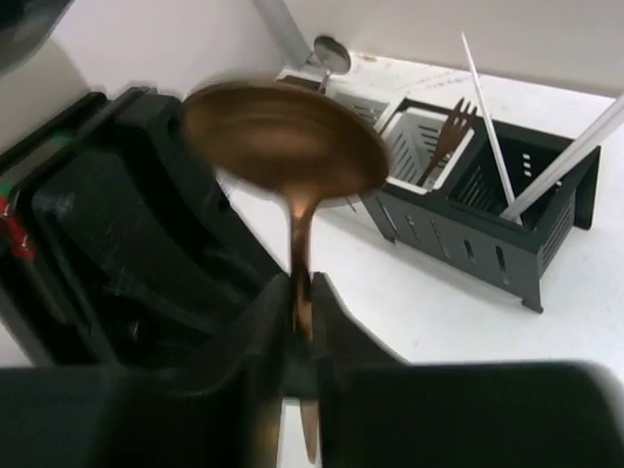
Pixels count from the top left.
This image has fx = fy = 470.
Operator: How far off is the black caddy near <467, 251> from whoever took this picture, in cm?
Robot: ~42 cm
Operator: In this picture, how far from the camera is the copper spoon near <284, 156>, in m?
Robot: ~0.12 m
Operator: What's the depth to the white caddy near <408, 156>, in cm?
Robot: ~50 cm
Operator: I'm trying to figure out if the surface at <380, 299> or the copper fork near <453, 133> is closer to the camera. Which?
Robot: the copper fork near <453, 133>
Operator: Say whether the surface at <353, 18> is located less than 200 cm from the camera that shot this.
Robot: yes
